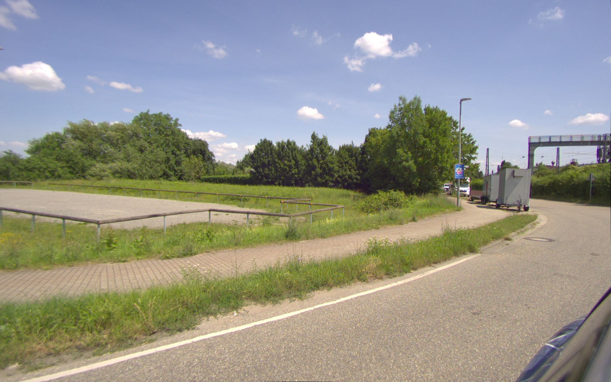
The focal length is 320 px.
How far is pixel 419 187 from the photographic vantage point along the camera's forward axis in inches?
1203

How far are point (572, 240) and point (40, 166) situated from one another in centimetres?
7096

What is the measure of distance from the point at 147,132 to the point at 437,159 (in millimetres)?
71320

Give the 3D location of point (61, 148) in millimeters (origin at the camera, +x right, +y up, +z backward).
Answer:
(-48166, 7471, -63559)

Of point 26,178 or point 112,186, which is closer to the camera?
point 112,186

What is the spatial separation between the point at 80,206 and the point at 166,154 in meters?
56.9

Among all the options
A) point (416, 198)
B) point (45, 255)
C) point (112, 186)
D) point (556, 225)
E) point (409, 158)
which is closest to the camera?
point (45, 255)

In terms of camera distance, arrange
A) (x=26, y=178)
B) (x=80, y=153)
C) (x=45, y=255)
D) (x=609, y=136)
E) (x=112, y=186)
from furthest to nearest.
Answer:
1. (x=80, y=153)
2. (x=26, y=178)
3. (x=609, y=136)
4. (x=112, y=186)
5. (x=45, y=255)

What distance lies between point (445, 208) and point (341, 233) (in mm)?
9791

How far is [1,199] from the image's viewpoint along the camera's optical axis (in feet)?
92.6

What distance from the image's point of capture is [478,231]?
9136 mm

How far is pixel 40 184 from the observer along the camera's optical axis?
5262 cm

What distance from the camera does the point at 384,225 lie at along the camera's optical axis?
41.2 feet

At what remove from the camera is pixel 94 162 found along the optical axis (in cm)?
6307

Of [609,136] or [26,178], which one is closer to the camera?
[609,136]

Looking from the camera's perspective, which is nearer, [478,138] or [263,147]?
[478,138]

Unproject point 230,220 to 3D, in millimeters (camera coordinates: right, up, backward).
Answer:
(-4299, -1898, -19096)

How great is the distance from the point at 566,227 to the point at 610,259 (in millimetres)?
6617

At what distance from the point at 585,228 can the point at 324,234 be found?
33.1 feet

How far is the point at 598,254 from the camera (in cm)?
729

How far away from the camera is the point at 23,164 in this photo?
53350 millimetres

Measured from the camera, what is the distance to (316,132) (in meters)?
56.6

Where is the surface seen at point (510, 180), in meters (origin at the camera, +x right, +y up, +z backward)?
(13.48, 0.45, -20.34)
